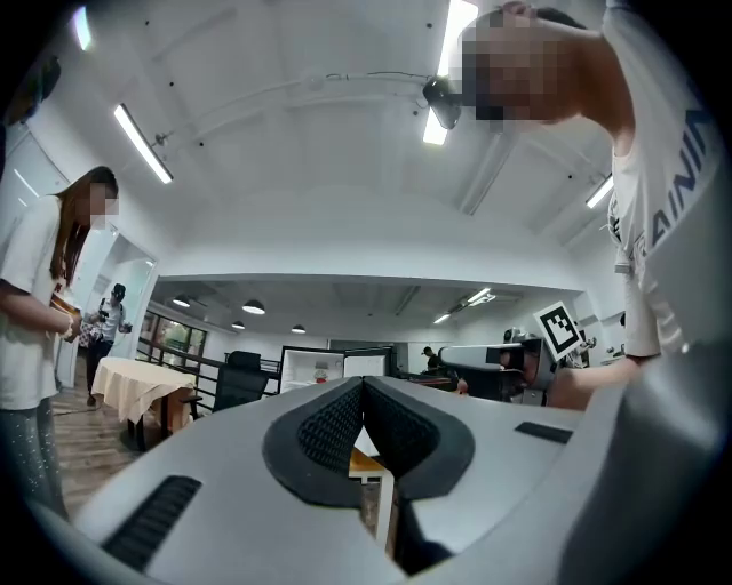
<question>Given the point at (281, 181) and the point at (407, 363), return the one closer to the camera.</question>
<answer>The point at (281, 181) is closer.</answer>
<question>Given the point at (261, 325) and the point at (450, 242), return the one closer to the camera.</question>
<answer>The point at (450, 242) is closer.</answer>
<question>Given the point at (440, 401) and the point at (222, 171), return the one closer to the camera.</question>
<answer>The point at (440, 401) is closer.</answer>
